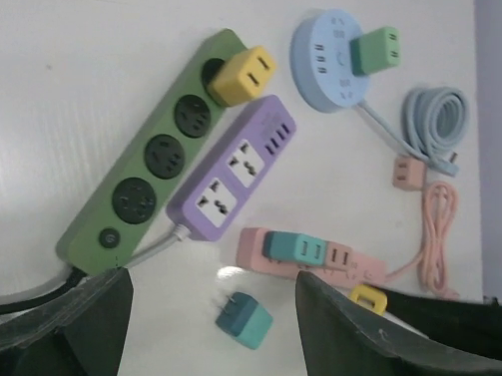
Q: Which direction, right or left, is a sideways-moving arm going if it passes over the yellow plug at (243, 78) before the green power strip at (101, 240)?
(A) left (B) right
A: A
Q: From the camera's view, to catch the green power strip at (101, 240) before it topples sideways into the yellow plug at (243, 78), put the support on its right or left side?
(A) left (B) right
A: B
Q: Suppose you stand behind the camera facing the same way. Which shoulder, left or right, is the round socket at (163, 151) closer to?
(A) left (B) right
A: A
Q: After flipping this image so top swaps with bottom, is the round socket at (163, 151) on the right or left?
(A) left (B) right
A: A
